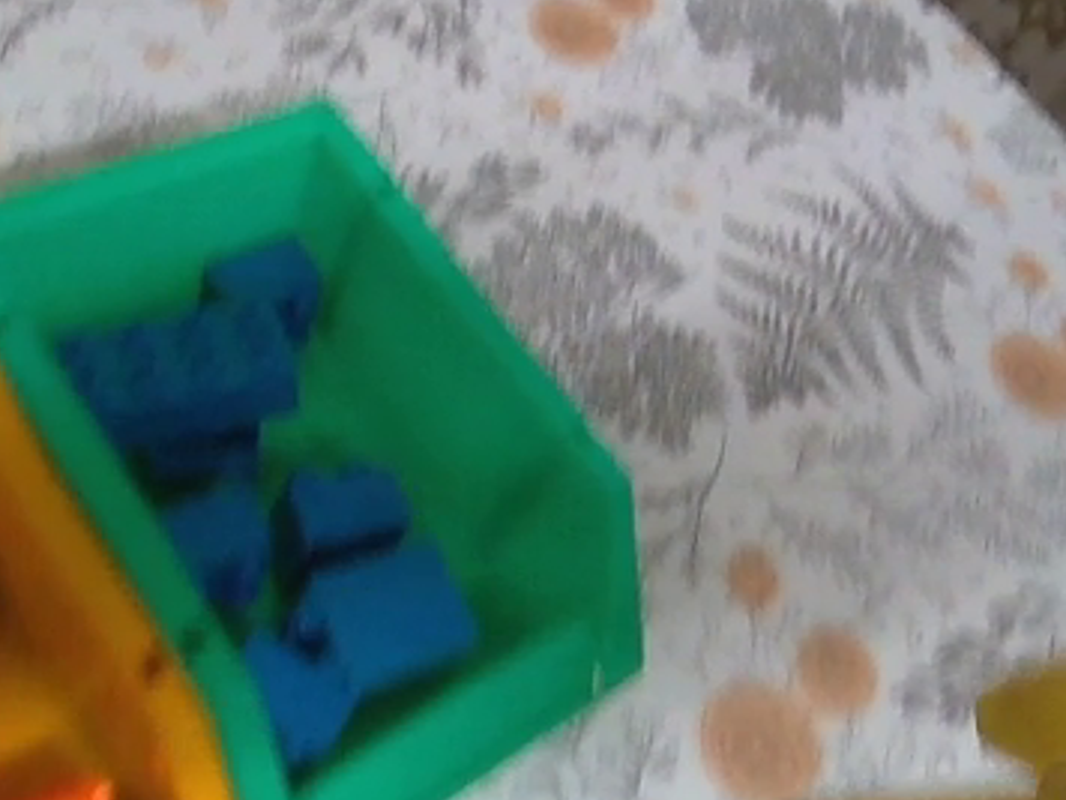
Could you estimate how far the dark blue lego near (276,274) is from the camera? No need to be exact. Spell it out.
Thirty-five centimetres.
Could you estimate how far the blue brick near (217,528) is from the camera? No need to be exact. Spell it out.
Thirty centimetres.
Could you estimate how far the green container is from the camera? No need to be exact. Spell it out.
Thirty-four centimetres.
